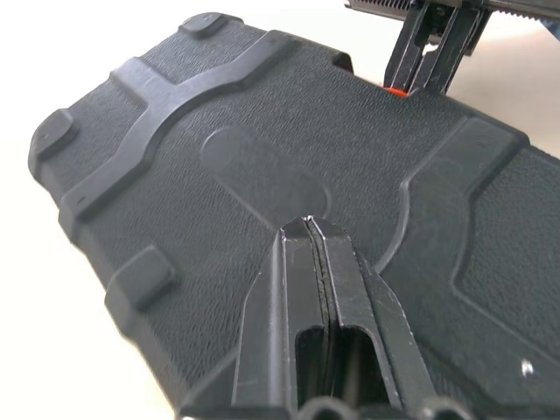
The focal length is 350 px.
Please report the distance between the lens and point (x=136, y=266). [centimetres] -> 11.7 centimetres
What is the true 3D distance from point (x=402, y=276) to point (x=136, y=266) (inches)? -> 3.4 inches
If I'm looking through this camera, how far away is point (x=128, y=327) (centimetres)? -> 11.3 centimetres
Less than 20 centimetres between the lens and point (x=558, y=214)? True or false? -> True
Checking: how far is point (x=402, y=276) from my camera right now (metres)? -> 0.096 metres
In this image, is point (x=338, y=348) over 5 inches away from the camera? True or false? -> False
